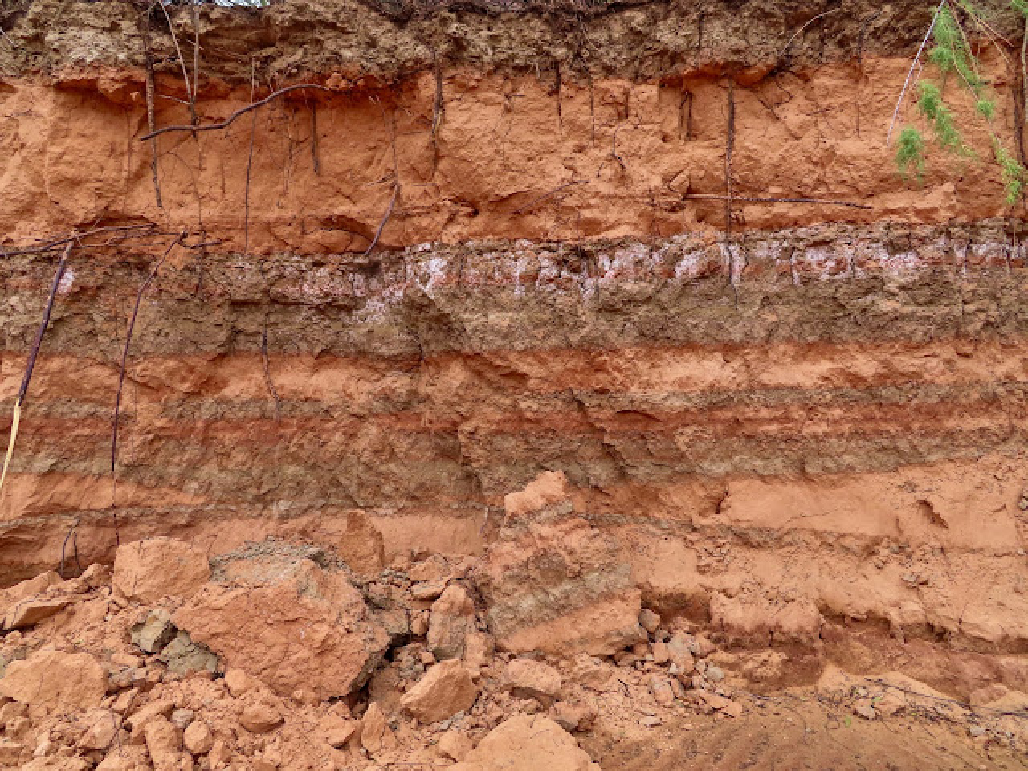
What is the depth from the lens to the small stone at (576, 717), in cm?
307.4
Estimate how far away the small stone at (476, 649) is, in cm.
343.7
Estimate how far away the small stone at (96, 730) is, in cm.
271.5
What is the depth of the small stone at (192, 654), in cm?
311.5
